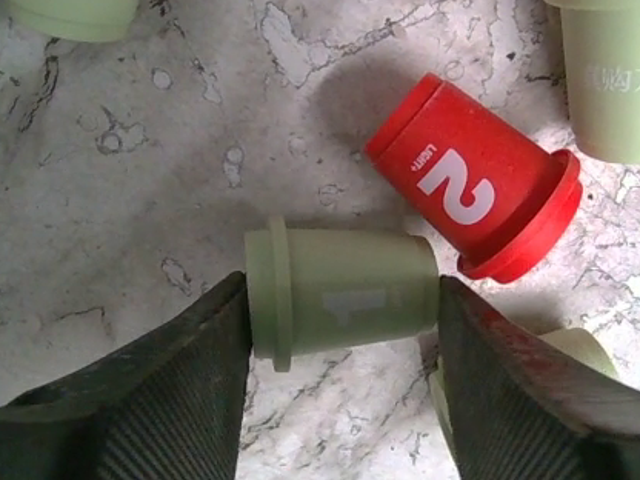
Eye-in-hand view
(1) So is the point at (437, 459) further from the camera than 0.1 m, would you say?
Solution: Yes
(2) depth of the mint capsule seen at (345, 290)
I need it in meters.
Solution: 0.133
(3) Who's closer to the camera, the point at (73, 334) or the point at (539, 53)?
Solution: point at (539, 53)
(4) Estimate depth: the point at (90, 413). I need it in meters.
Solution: 0.068
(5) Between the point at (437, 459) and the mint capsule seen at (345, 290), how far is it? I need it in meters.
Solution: 0.081
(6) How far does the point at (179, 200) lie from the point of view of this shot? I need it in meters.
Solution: 0.156
